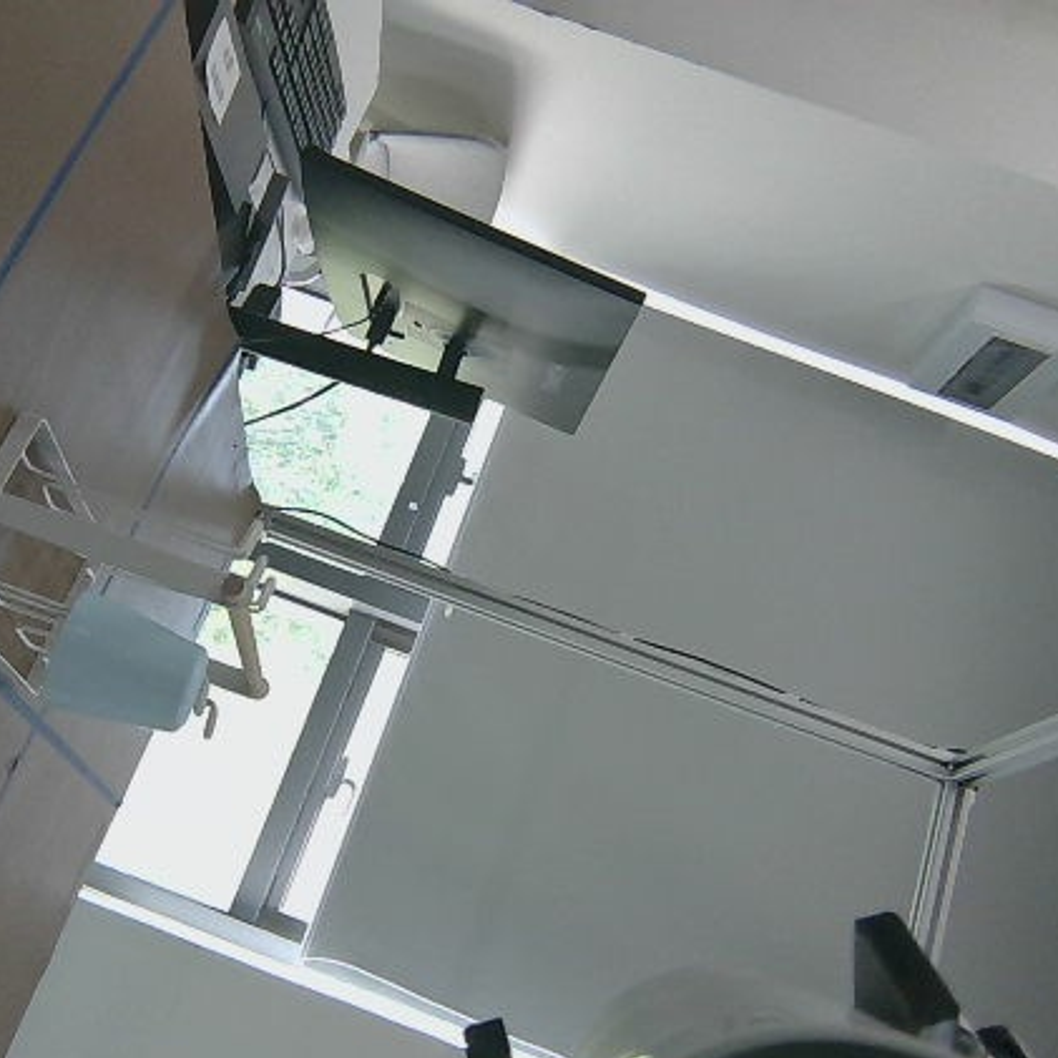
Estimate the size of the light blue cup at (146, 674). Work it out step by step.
Physical size ~ 9.2 cm
Edges: (57, 642), (199, 694)
Size in pixels = sqrt((199 - 57)**2 + (694 - 642)**2) = 151 px
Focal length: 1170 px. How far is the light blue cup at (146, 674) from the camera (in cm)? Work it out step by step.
Distance = focal length * physical size / size in pixels = 1170 * 9.2 / 151 = 71.3 cm
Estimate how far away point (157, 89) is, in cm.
74.6
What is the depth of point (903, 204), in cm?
227.6
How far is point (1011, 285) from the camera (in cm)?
236.8
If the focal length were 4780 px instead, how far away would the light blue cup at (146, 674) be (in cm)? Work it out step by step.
Distance = focal length * physical size / size in pixels = 4780 * 9.2 / 151 = 291.2 cm
